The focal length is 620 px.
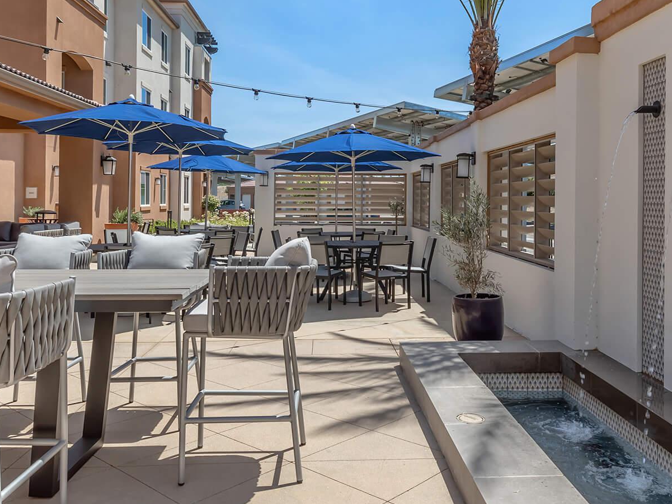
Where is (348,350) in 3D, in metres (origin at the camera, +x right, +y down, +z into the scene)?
(0.14, 0.91, 5.83)

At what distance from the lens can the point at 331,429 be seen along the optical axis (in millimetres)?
3849

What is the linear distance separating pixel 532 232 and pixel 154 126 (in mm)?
4281

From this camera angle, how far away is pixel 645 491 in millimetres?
3278

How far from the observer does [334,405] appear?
4.28 meters

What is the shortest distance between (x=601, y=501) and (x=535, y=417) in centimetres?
133

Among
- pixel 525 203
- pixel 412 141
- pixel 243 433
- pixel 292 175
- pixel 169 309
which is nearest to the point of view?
pixel 169 309

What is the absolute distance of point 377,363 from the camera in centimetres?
531

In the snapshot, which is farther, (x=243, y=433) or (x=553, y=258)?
(x=553, y=258)

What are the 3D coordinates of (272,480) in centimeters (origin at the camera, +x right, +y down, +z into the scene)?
(-30, 114, 320)

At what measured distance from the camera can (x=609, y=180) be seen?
4946mm

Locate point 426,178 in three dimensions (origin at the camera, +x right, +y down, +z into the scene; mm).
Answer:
(1775, -1437, 11732)

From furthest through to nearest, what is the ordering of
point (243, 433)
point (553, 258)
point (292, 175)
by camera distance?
1. point (292, 175)
2. point (553, 258)
3. point (243, 433)

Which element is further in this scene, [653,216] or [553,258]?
[553,258]

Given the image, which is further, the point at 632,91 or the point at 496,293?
the point at 496,293

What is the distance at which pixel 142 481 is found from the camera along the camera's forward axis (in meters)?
3.23

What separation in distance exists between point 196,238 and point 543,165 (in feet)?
11.7

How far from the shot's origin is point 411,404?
168 inches

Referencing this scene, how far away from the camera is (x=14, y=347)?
2.45m

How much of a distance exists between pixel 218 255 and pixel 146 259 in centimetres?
354

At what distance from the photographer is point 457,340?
5.41m

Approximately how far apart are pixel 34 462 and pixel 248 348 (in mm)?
2931

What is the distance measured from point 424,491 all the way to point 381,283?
6847 millimetres
